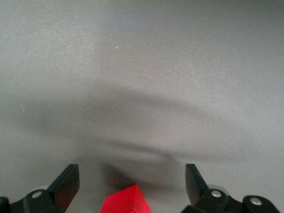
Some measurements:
The red cube at pixel (127, 205) is how far from the camera? In m, please. Round it. Number only.
Answer: 0.14
In the actual world, the red cube at pixel (127, 205) is how far from the spot at (267, 124)? In m, please. Round it. Number only.
Answer: 0.15
Let me know the depth of the spot at (91, 20). In m, please. Round it. Number only.
Answer: 0.16
